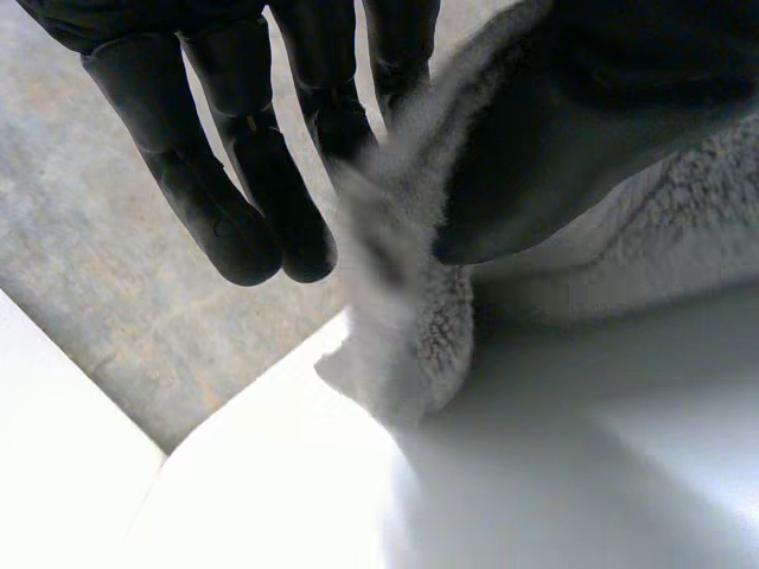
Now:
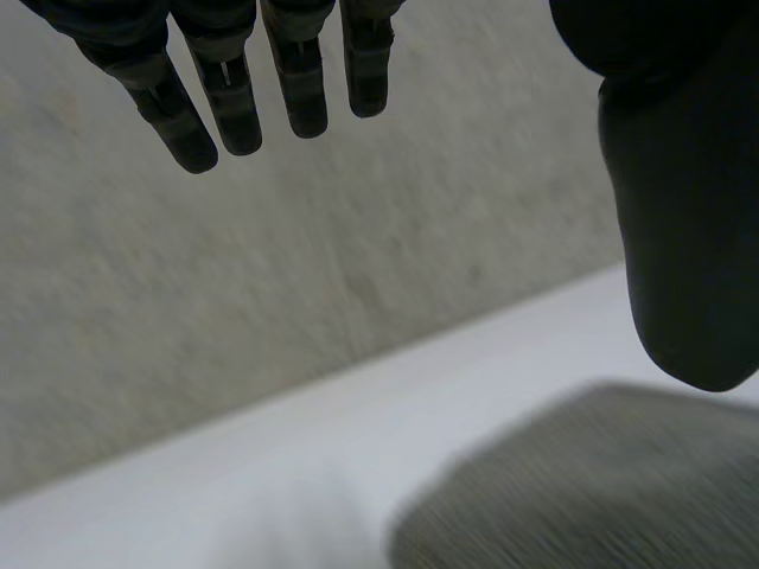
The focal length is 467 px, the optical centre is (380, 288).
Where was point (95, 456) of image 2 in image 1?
[297, 334]
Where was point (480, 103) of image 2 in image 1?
out of view
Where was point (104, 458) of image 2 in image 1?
[305, 333]
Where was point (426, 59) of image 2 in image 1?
out of view
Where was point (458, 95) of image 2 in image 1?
out of view
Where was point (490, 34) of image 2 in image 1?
out of view
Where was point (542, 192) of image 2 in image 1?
out of view
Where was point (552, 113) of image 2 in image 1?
out of view
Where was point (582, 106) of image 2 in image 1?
out of view
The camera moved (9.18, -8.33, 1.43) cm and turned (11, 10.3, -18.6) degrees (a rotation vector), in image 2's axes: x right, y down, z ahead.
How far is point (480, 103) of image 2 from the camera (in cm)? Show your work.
Match in image 1: out of view, so can't triangulate
Depth by eye ~ 70.8 cm
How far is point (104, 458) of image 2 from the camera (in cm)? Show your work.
Match in image 1: (305, 333)
Lens distortion: small
Corrected for the turn = (305, 333) rotated by (-11, -10.3, 18.6) degrees = (186, 386)
Parallax in x = 186 - 104 = 82 px
Pixels from centre = 186 - 380 = -194 px
Depth = (focal length * move right - pixels from centre * move ahead) / parallax = (467 * 9.18 - (-194) * 1.43) / 82 = (4287.06 - (-277.42)) / 82 = 4564.48 / 82 = 55.7 cm
